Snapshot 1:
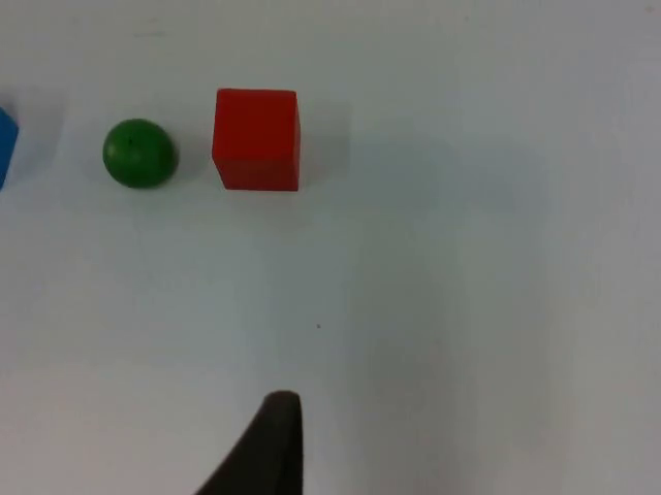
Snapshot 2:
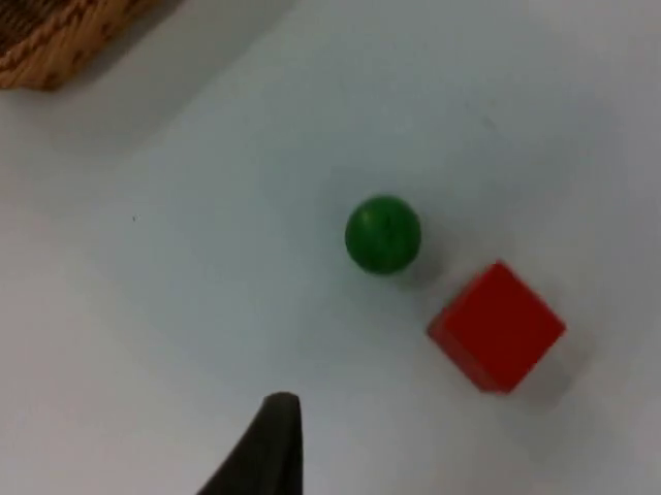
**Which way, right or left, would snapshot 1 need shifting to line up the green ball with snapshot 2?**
right

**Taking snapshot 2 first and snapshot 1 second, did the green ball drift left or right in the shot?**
left

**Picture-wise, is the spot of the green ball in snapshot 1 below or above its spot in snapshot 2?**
above

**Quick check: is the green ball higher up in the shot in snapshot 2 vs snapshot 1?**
no

